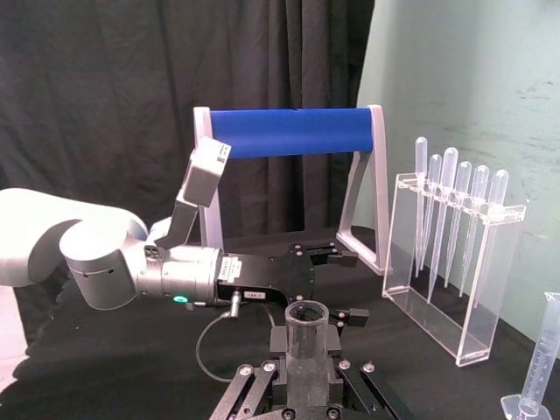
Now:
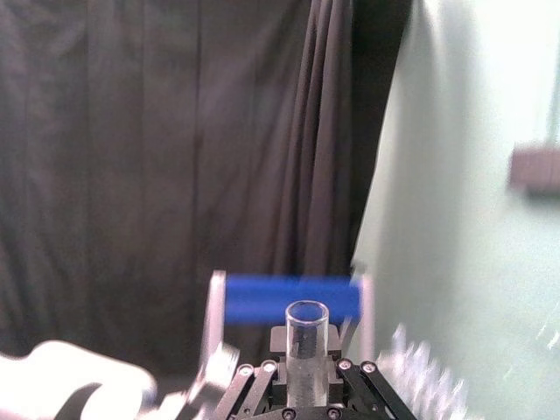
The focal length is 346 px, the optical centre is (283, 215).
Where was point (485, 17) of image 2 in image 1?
out of view
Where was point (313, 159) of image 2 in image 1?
[300, 51]
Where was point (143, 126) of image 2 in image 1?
[103, 26]
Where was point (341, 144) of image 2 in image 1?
[331, 28]
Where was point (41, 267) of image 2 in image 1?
hidden
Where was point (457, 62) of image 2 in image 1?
out of view
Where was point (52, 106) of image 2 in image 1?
out of view
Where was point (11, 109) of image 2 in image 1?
out of view
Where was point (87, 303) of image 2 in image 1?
hidden
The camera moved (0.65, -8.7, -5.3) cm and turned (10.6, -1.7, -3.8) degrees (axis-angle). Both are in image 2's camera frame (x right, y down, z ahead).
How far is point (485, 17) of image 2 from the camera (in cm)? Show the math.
In image 1: out of view, so can't triangulate
Depth ≈ 84.4 cm
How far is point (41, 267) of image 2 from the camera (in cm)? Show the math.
In image 1: hidden, so can't triangulate
Depth ≈ 114.1 cm
